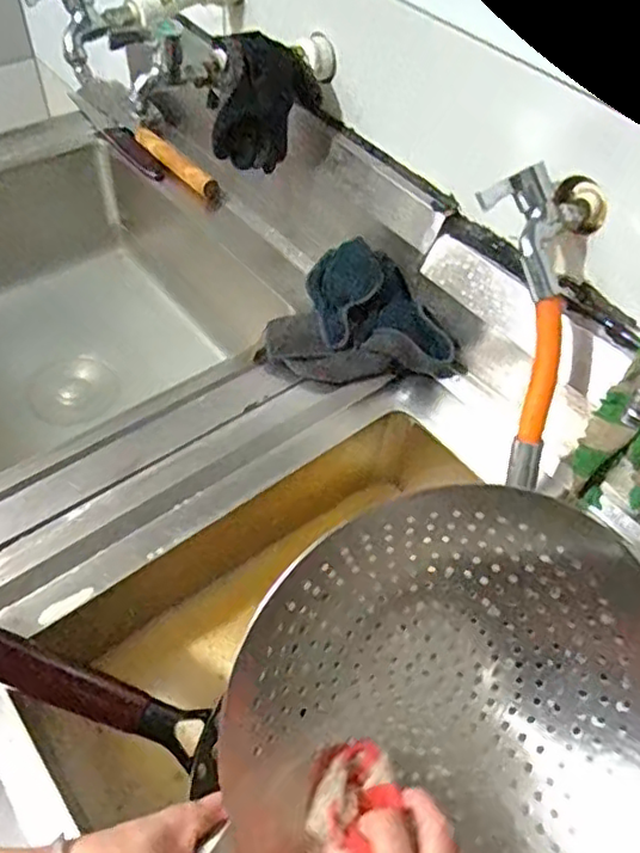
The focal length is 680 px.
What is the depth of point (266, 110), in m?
0.738
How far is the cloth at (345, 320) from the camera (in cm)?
69.2
